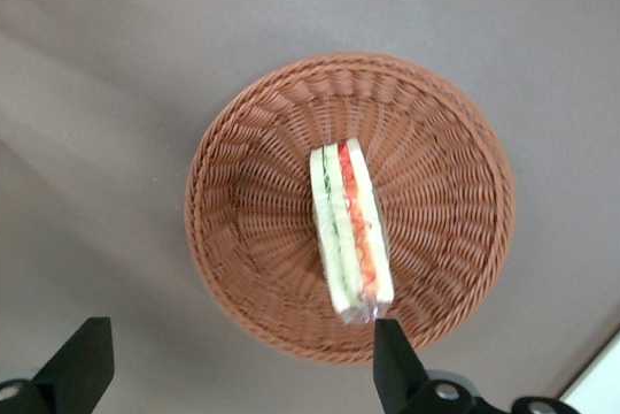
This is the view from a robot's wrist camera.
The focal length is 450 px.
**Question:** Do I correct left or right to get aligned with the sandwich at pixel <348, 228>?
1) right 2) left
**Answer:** 1

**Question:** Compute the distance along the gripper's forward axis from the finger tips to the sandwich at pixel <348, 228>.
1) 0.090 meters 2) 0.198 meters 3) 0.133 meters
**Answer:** 2

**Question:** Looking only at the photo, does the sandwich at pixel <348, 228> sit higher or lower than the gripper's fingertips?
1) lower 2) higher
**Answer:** 2

